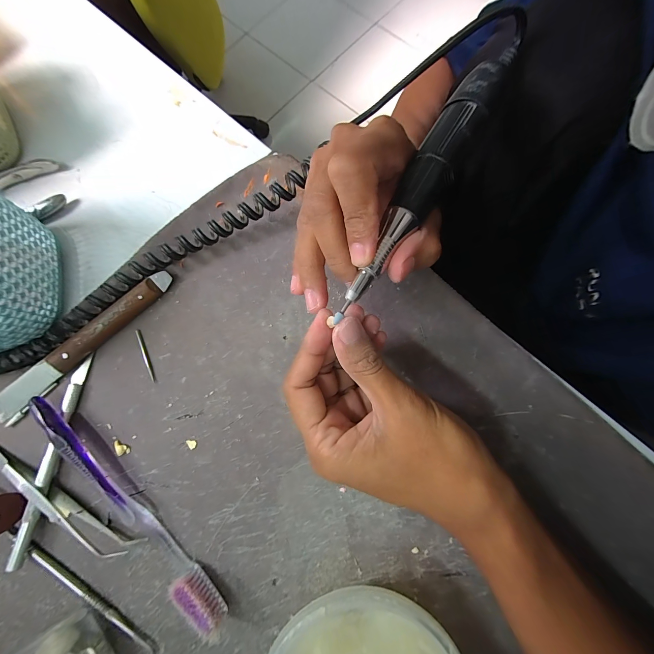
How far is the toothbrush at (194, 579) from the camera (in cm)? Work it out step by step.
Edge pixels: (43, 397), (219, 630)
Real size across the view ≈ 18.7 cm
Size in pixels = sqrt((219 - 43)^2 + (630 - 397)^2) = 292 px
Focal length ≈ 290 px
Depth = focal length * real size / size in pixels = 290 * 18.7 / 292 = 18.6 cm
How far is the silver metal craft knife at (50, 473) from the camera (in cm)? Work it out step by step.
Edge pixels: (87, 358), (12, 570)
Real size across the view ≈ 15.4 cm
Size in pixels = sqrt((87 - 12)^2 + (570 - 358)^2) = 225 px
Depth = focal length * real size / size in pixels = 290 * 15.4 / 225 = 19.8 cm
